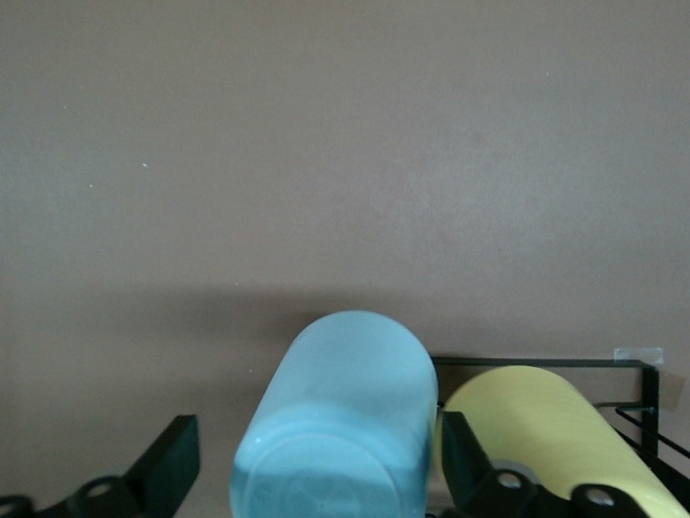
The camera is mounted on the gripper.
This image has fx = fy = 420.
Prompt: Depth order question: does the spot at pixel (x=435, y=462) come after the yellow cup @ (x=550, y=432) going away from the camera? Write 1 for yes and 0 for no.
Response: 1

Prompt: what depth is the spot at pixel (x=333, y=281) at
(Unit: metres)
Response: Around 0.277 m

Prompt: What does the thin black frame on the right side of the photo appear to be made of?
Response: It appears to be made of metal wire or thin metal bars.

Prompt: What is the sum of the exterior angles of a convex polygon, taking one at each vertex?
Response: The exterior angles of any convex polygon sum to 360 degrees.

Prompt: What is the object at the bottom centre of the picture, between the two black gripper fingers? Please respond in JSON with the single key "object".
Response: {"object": "light blue cup"}

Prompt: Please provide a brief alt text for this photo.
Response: Blue and yellow cups beside a black gripper

